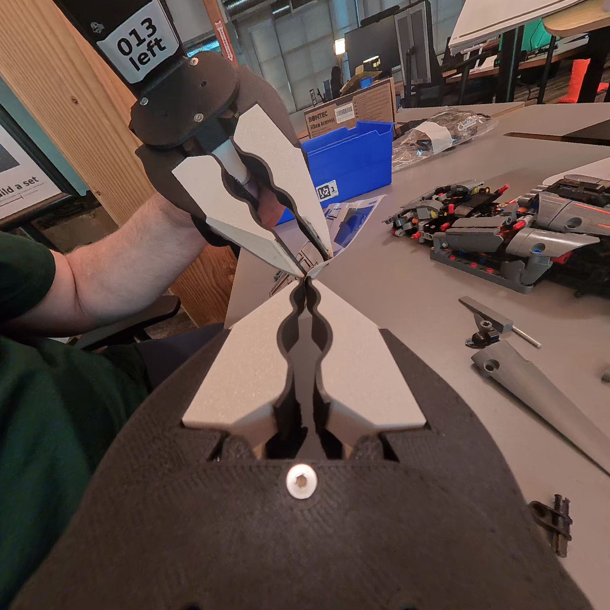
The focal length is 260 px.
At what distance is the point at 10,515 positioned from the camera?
0.524 ft

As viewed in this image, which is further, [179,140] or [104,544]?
[179,140]

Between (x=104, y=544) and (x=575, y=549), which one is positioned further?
(x=575, y=549)

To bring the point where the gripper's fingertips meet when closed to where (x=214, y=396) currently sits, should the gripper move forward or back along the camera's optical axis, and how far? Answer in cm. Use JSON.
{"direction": "back", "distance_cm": 8.3}

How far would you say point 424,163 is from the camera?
549mm

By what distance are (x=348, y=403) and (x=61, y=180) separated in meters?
0.805

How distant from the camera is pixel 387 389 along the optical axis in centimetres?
7.3

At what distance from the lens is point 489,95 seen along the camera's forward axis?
2.219 meters

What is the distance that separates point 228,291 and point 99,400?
539mm

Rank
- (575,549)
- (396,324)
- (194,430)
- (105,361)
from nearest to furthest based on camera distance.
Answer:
(194,430) → (575,549) → (396,324) → (105,361)

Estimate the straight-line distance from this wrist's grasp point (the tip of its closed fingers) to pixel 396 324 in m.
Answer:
0.124

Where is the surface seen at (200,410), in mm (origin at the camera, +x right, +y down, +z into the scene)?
(-27, 27, 67)

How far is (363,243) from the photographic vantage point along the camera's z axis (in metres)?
0.370

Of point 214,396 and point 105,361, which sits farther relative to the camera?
point 105,361

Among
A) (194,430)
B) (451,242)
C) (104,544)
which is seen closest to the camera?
(104,544)

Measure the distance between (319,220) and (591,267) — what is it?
0.692ft

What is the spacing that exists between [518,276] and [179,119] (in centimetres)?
27.8

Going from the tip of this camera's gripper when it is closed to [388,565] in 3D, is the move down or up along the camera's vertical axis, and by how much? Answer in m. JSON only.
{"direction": "down", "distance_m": 0.055}

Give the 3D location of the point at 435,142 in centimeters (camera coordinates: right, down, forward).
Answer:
(27.2, -33.9, 53.4)

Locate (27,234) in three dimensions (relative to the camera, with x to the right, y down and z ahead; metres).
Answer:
(-0.641, -0.163, 0.591)

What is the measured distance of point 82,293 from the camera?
0.325 metres

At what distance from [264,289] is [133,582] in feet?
1.074

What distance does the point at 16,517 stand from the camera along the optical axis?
161 mm

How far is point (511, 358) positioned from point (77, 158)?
2.593 feet

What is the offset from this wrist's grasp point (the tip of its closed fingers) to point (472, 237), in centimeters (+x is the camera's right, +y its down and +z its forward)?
(15.5, -4.8, 8.5)

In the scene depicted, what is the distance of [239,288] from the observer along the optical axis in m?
0.383

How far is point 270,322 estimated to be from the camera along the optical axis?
9.8cm
